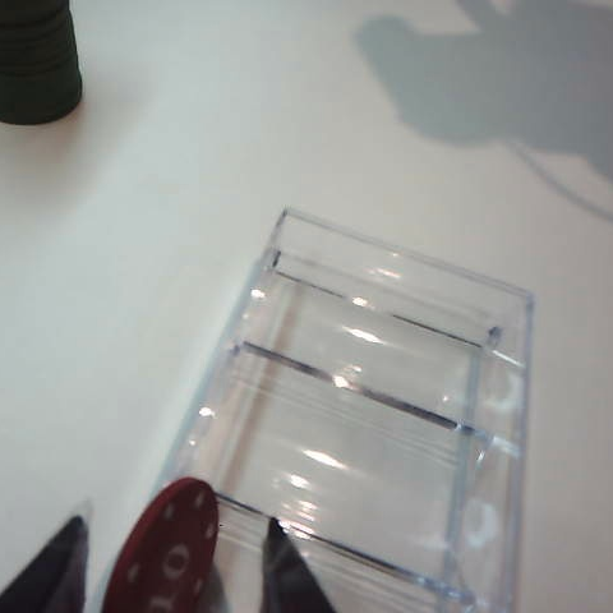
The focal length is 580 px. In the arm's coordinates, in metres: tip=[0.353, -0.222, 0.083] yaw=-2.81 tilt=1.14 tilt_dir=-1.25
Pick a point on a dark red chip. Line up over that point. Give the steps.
Dark red chip: at (166, 554)
Going straight down, the gripper lands at: (178, 568)
Gap right in the picture ≈ -0.003 m
Gap up in the picture ≈ 0.002 m
Picture right, in the arm's axes = (cos(yaw), sin(yaw)) = (cos(-2.81), sin(-2.81)) = (-0.946, -0.326)
Picture up, in the arm's axes = (-sin(yaw), cos(yaw)) = (0.326, -0.946)
Move = gap right · picture right + gap up · picture up = -0.003 · (-0.946, -0.326) + 0.002 · (0.326, -0.946) = (0.003, -0.001) m
Goal = tip + move = (0.353, -0.222) + (0.003, -0.001) = (0.356, -0.223) m
Distance to move = √(0.003² + (-0.001)²) = 0.003 m
Lined up to begin with (within 0.02 m)? 0.003 < 0.02, so yes
